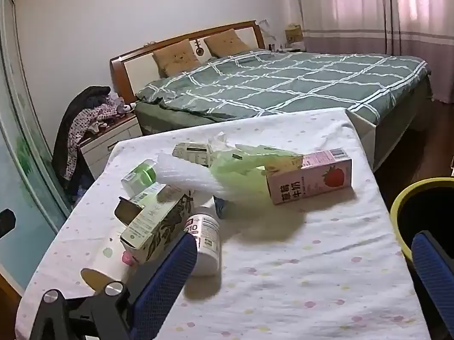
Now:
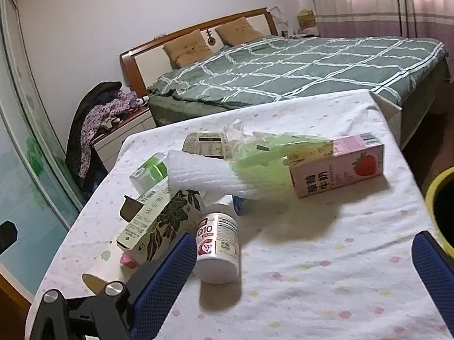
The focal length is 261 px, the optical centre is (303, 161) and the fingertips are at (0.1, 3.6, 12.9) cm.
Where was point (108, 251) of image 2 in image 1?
[109, 249]
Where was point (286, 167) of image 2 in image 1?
[263, 177]
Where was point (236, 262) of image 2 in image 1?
[217, 257]
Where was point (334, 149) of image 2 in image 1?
[305, 162]
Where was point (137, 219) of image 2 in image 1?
[141, 219]
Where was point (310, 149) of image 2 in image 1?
[283, 162]
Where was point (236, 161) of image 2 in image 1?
[215, 168]
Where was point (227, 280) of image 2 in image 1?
[208, 273]
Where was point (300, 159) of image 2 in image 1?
[276, 170]
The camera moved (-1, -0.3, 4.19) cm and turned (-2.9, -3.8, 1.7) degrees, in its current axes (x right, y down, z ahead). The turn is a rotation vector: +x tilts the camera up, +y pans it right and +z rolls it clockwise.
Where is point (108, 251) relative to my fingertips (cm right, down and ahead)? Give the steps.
In image 1: (109, 249)
Lens distortion: too large to triangulate
Depth ≈ 21.5 cm
Right of the camera ≈ -21.6 cm
Down from the camera ≈ 10.0 cm
From the fingertips = (right, down, depth) − fingertips = (-21.6, 10.0, 21.5) − (0.1, 3.6, 12.9) = (-21.7, 6.4, 8.6) cm
Between the fingers? no
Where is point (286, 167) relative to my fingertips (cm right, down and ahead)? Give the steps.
In image 1: (263, 177)
Lens distortion: small
With the camera's turn undone = (263, 177) rotated by (2.9, 3.8, -1.7) degrees = (281, 165)
Parallax in x = 281 − 286 = -5 px, too small to triangulate
Depth ≈ 32.5 cm
Right of the camera = (x − centre x) × depth ÷ focal length = (286 − 303) × 32.5 ÷ 261 = -2.1 cm
Down from the camera = (y − centre y) × depth ÷ focal length = (167 − 161) × 32.5 ÷ 261 = 0.7 cm
From the fingertips = (right, down, depth) − fingertips = (-2.1, 0.7, 32.5) − (0.1, 3.6, 12.9) = (-2.2, -2.9, 19.6) cm
Between the fingers? no
